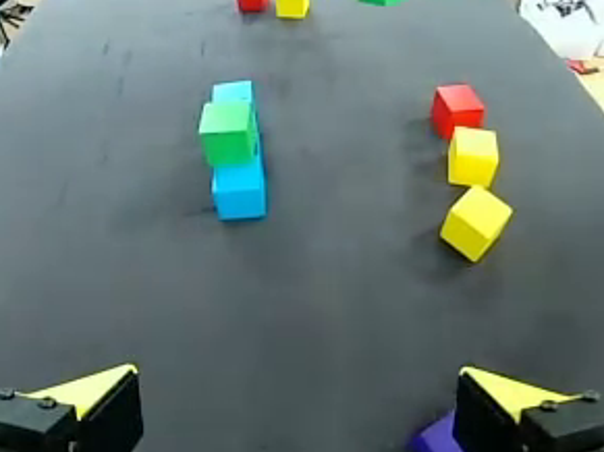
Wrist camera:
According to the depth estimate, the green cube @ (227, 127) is 0.257 meters from the camera.
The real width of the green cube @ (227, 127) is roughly 0.034 meters.
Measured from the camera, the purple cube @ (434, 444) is 0.173 meters away.
